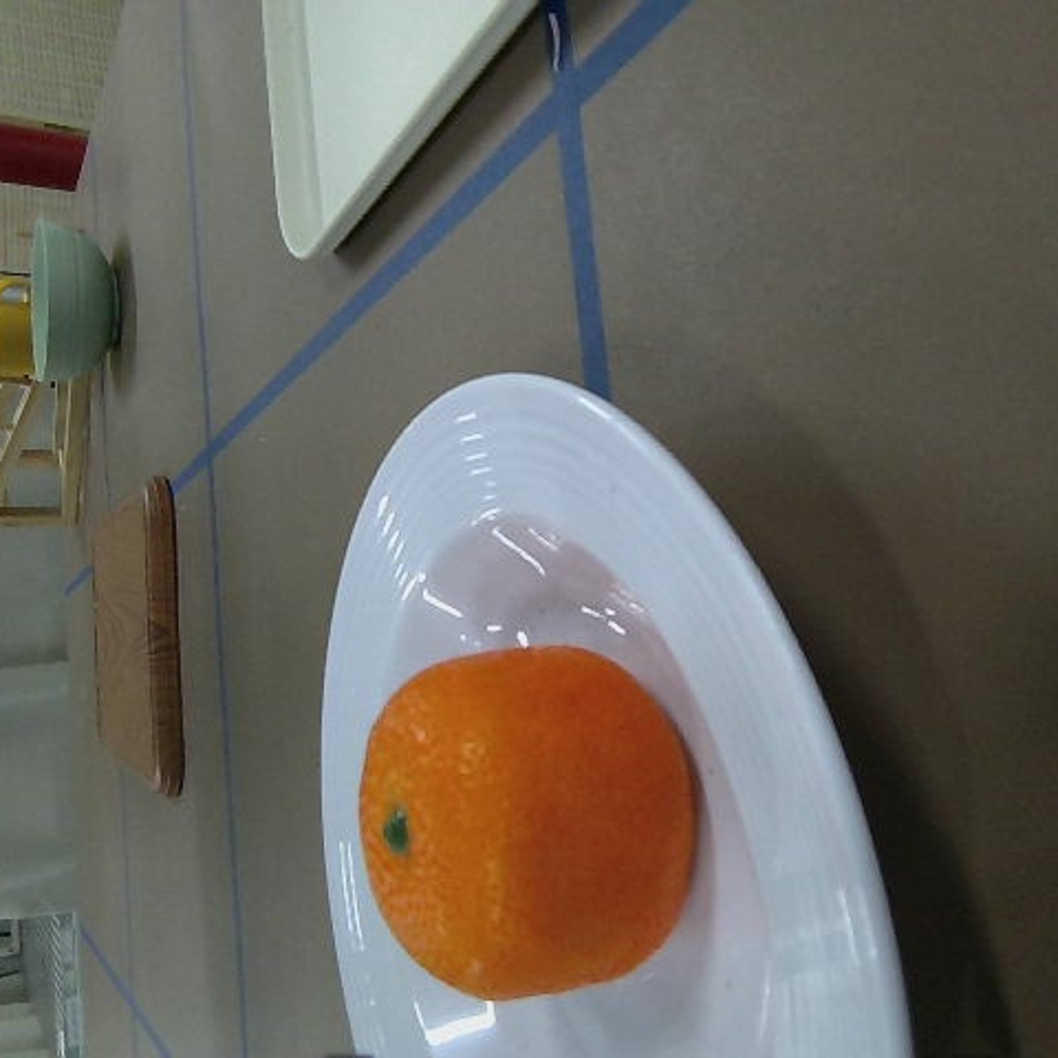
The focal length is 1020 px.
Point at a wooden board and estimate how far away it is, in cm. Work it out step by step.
Pixel: (133, 552)
Edge pixels: (132, 497), (142, 777)
Size in pixels = sqrt((142 - 132)**2 + (777 - 497)**2) = 280 px
True size ~ 20.1 cm
Depth = focal length * true size / size in pixels = 1020 * 20.1 / 280 = 73.2 cm
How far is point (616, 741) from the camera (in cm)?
19.4
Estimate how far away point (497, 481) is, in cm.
21.9
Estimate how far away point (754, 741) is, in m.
0.148
